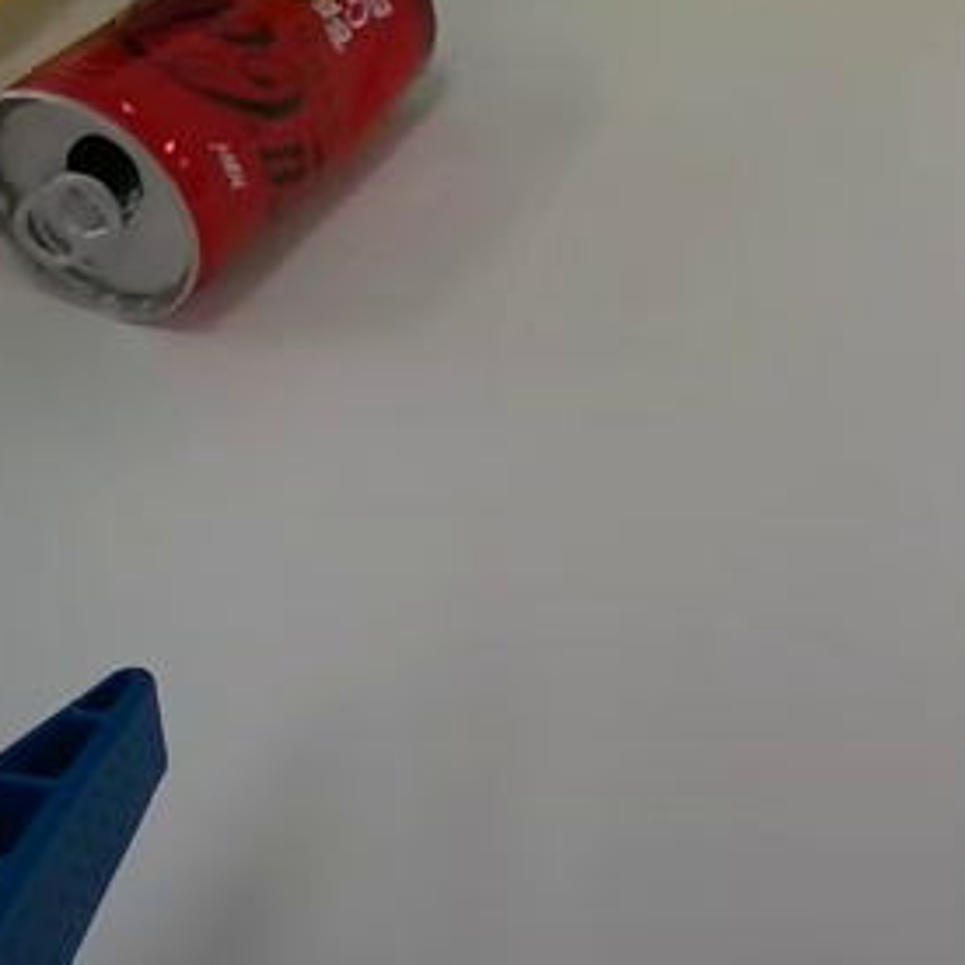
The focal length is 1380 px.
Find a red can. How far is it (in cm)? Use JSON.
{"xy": [148, 159], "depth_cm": 25.4}
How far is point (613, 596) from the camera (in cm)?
23.9
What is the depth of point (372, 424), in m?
0.266
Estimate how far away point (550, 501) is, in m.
0.254
